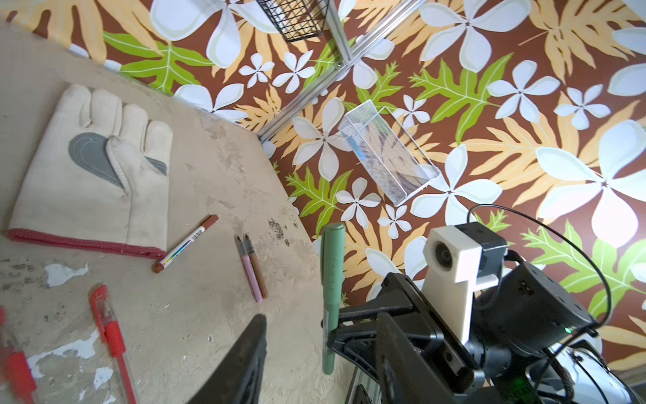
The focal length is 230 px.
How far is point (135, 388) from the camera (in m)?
0.216
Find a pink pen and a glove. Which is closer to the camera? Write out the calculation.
Pink pen: pixel (241, 244), depth ≈ 42.7 cm
Glove: pixel (93, 198), depth ≈ 25.9 cm
Depths: 25.9 < 42.7
Answer: glove
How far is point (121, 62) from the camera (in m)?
0.422
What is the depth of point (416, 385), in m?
0.060
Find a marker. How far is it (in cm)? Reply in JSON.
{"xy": [212, 219], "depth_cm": 39.4}
